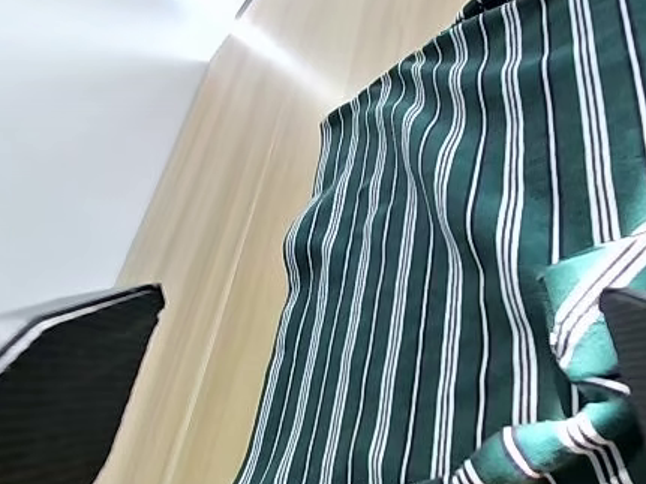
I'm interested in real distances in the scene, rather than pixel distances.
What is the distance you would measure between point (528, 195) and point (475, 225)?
24 millimetres

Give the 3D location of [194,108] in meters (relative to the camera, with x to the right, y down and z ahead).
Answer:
(-0.228, -0.239, 0.845)

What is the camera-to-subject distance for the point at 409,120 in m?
0.274

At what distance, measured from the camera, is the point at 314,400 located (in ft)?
0.810

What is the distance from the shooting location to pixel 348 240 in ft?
0.931

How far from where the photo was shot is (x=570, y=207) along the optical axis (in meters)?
0.161

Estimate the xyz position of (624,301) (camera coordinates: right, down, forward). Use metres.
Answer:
(0.053, 0.011, 0.074)

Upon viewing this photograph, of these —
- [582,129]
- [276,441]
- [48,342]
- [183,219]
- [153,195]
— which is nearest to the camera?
[48,342]

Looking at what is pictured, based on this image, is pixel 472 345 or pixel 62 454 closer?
pixel 62 454

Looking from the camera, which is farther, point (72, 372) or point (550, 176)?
point (550, 176)

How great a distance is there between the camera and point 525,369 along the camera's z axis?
0.500 ft

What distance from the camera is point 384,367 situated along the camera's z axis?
0.695 ft

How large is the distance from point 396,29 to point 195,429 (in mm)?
331

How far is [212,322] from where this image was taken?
0.395m

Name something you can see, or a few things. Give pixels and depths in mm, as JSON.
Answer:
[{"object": "striped cloth", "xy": [486, 303], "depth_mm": 175}]

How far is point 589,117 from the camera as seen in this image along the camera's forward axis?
0.556ft

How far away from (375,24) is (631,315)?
14.34 inches

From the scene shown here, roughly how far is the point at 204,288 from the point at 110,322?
0.372 meters
